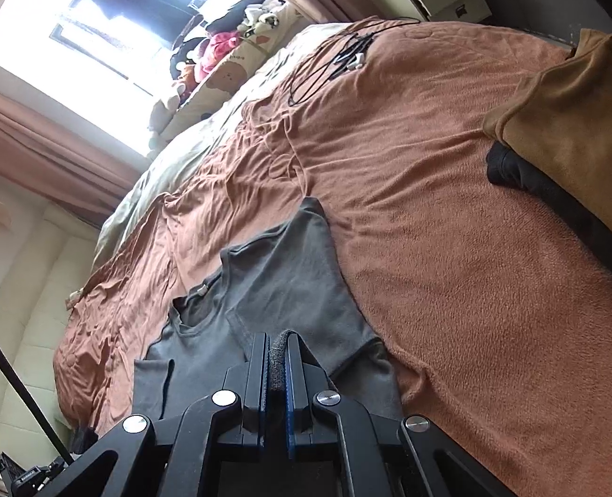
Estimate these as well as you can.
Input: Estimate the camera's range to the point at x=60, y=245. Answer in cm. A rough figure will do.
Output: 161 cm
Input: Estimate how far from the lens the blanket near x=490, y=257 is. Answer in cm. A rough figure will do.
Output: 19 cm
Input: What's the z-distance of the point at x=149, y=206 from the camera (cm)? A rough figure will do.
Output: 111 cm
